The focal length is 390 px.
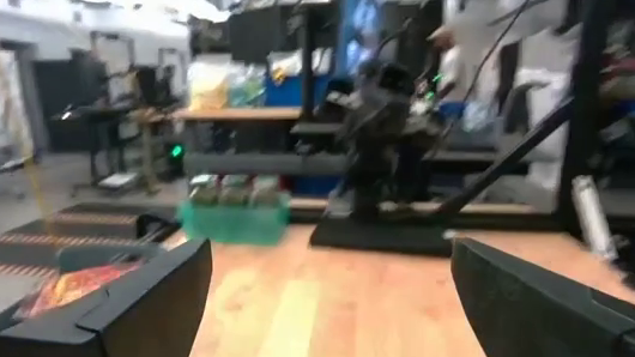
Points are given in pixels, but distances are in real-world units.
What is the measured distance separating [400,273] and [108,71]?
4.943 metres

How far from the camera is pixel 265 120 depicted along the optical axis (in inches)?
107.89

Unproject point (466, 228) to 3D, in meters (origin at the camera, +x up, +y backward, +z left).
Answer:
(-0.095, -0.754, -0.283)

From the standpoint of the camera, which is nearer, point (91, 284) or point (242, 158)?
point (91, 284)

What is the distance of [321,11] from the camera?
1483mm

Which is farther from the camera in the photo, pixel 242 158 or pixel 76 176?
pixel 76 176

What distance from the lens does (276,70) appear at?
2601mm

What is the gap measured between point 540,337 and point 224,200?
64.9cm

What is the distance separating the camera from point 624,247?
0.729 m

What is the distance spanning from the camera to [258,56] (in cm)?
287.1

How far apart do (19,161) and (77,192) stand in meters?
1.264

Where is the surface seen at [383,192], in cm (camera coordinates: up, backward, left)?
(-2.8, -77.5, -12.9)

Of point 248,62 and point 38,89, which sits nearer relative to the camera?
point 248,62

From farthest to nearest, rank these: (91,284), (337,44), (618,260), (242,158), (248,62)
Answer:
(248,62)
(242,158)
(337,44)
(618,260)
(91,284)

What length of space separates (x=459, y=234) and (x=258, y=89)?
6.911 ft

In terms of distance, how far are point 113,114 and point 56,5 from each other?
221.8 cm

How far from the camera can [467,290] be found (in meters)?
0.102

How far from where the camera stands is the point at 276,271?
1.882 ft

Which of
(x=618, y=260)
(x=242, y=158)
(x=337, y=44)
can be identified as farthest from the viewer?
(x=242, y=158)

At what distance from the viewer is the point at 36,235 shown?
312.1 centimetres

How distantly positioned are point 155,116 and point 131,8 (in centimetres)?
172.8

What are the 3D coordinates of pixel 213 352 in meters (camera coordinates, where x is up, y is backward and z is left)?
(-0.180, -0.388, 0.107)

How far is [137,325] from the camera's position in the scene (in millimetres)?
65
